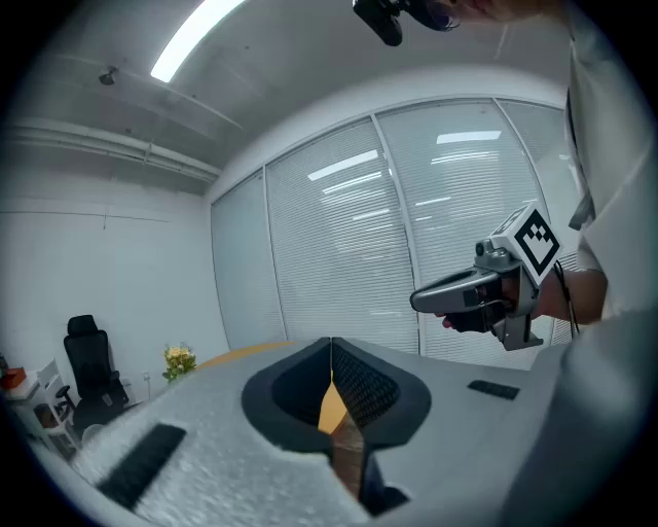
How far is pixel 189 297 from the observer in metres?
1.556

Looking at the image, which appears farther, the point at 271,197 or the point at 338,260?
the point at 271,197

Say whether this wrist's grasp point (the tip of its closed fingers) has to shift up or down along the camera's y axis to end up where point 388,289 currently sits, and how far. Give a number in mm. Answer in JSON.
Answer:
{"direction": "down", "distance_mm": 127}

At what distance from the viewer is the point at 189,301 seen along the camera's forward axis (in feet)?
5.087

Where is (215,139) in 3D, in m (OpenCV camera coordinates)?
(-1.645, -1.778, 1.573)

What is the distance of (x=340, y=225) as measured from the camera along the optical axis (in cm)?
111.4

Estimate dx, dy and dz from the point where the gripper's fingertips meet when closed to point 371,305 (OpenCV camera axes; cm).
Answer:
(28.3, 24.2, 92.9)

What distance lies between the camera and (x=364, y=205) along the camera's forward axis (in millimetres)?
1042

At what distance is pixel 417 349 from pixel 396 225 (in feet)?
2.846

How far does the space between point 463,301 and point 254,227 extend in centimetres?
166.6

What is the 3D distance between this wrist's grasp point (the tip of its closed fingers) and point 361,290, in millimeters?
990

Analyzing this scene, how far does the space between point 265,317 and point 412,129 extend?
6.791 ft

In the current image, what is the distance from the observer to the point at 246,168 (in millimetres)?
1529

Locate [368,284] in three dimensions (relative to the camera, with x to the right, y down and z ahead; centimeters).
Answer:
(26.7, 15.0, 104.4)

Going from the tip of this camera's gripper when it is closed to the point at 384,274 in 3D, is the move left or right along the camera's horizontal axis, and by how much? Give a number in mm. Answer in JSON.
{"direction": "right", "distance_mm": 354}

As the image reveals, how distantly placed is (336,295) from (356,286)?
16.7cm

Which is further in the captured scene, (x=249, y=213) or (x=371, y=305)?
(x=249, y=213)

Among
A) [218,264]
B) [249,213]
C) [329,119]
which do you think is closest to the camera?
[329,119]

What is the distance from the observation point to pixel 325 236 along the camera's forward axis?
116.3cm

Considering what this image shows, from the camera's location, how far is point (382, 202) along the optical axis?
990 mm

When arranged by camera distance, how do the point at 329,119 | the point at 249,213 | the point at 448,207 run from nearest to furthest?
the point at 448,207 → the point at 329,119 → the point at 249,213

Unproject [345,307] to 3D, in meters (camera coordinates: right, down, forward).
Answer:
(0.118, 0.326, 1.111)

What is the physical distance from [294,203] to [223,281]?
4.476 feet

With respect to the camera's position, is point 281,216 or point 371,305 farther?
point 281,216

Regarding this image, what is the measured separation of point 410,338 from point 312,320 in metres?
0.760

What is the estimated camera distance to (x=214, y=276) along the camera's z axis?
6.100 ft

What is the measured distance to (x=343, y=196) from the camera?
3.603 ft
